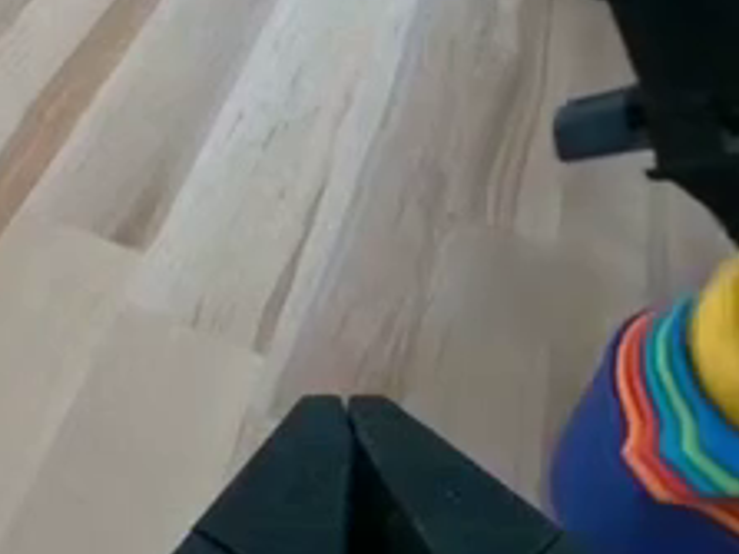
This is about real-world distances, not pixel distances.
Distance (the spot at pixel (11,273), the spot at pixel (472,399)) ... 14.7 cm
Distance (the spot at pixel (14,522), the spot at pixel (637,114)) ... 22.6 cm
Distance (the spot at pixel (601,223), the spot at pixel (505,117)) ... 6.5 cm
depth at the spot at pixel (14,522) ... 26.1 cm
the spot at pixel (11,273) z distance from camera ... 31.5 cm
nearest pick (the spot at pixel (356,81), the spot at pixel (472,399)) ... The spot at pixel (472,399)
